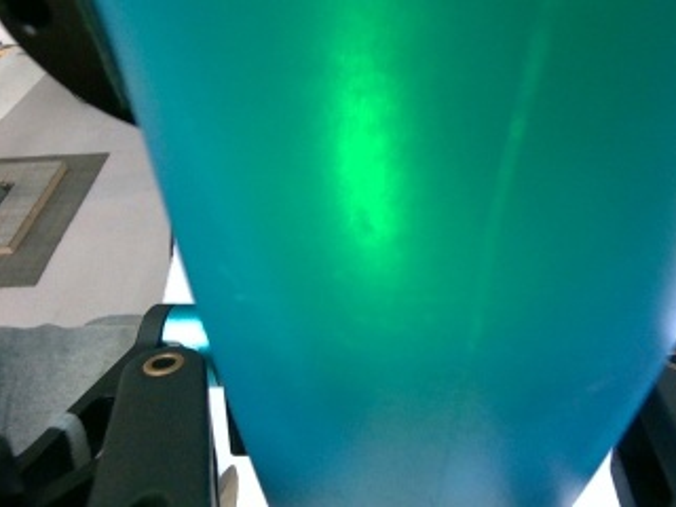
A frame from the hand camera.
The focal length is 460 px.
What's the camera depth reading for the spot at pixel (632, 438)? Report lengths in centimetres. 7cm
Give the depth of the spot at pixel (89, 292) relative to the camera. Report lengths in centimetres. 116cm
farther from camera: the spot at pixel (155, 427) or the spot at pixel (1, 222)? the spot at pixel (1, 222)
need distance the spot at pixel (184, 385) to the spot at pixel (13, 167)
Report lengths in centimetres. 182cm
Tell me which of the spot at pixel (184, 385) and the spot at pixel (64, 98) sits nearer to the lens. the spot at pixel (184, 385)
From this vantage point, how far off is the spot at pixel (13, 167)? Report lengths in centimetres. 153cm
How far would I have to move to get from the spot at pixel (632, 438) to the spot at pixel (64, 98) in a straight line? Report lengths in centimetres. 229cm
